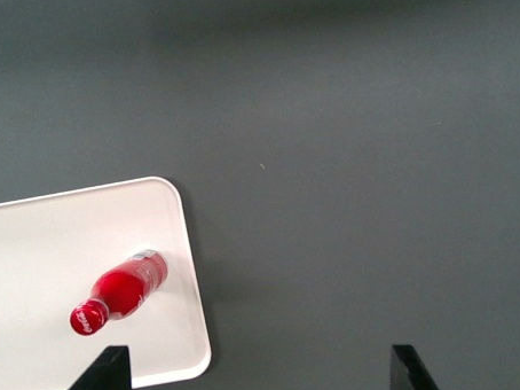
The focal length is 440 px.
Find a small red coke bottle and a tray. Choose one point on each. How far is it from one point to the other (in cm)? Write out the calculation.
Small red coke bottle: at (121, 289), depth ≈ 44.2 cm
Tray: at (1, 272), depth ≈ 56.8 cm
Difference in the image plane ≈ 20.3 cm
Depth difference = 56.8 - 44.2 = 12.6 cm
Distance = sqrt(difference in the image plane^2 + depth difference^2) = sqrt(20.3^2 + 12.6^2) = 23.9 cm
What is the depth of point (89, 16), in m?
0.54
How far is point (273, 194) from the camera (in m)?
0.57
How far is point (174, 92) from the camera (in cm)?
55.3
